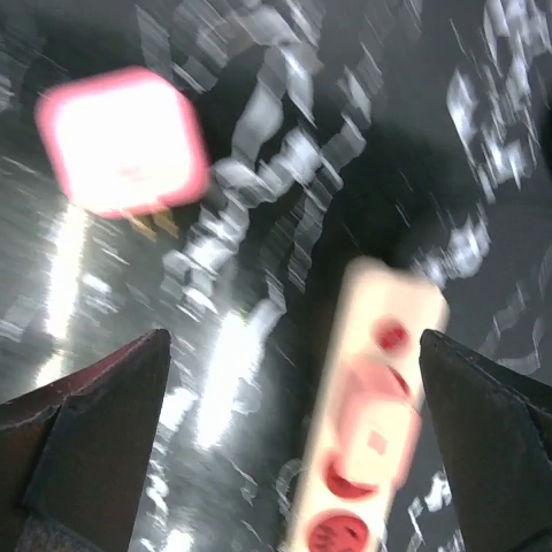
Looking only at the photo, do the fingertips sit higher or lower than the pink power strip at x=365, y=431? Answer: Higher
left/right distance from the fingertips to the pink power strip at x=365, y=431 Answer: Right by 1.2 in
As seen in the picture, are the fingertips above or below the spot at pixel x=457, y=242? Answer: Below
